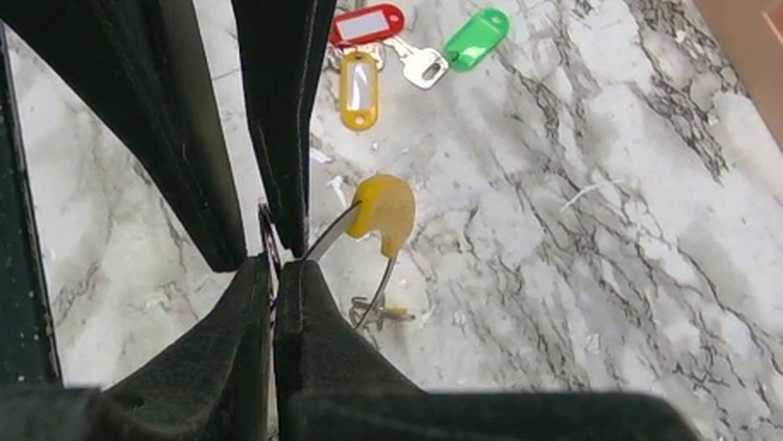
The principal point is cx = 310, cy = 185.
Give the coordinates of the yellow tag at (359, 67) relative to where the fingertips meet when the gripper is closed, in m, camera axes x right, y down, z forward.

(0.036, -0.089, 0.253)

